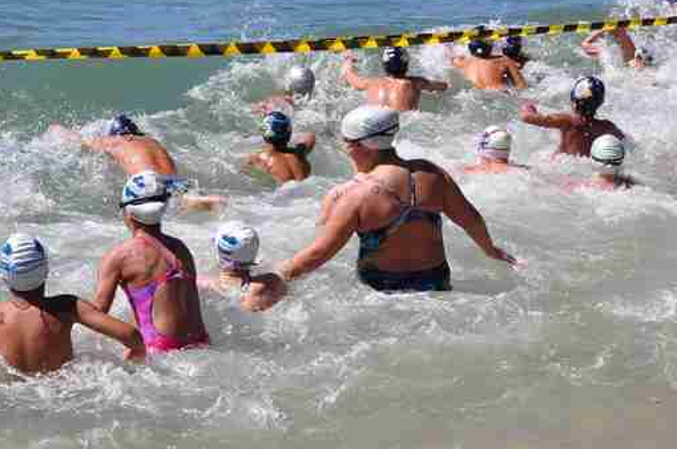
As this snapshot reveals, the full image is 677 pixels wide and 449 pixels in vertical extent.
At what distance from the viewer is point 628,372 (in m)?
7.57

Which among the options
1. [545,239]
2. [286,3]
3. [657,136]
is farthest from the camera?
[286,3]

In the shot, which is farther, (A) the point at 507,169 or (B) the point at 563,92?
(B) the point at 563,92

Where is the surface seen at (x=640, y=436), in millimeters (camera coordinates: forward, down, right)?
(6799, 965, 1377)

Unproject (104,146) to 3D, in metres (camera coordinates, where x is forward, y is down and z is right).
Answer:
(11.31, -0.60, -1.82)

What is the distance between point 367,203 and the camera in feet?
24.7

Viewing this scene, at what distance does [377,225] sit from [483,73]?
24.3 ft

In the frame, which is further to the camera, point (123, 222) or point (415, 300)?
point (123, 222)

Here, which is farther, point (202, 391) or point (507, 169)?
point (507, 169)

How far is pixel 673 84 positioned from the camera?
1588 centimetres

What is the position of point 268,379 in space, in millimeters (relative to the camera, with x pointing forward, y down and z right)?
(7317, 768, -351)

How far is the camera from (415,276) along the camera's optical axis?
26.1 feet

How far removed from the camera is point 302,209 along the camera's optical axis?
1074cm

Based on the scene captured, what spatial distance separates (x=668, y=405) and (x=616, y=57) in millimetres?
9997

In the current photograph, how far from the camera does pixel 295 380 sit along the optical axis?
7.34 metres

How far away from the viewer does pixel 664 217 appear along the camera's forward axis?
10466 mm

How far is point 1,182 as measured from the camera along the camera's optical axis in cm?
1077

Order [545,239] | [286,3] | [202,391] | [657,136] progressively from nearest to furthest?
1. [202,391]
2. [545,239]
3. [657,136]
4. [286,3]

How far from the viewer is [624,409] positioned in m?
7.10

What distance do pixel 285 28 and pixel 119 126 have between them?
8.31 m

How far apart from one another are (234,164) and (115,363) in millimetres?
5183

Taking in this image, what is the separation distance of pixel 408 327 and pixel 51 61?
9.09m

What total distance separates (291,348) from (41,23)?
12.2 metres
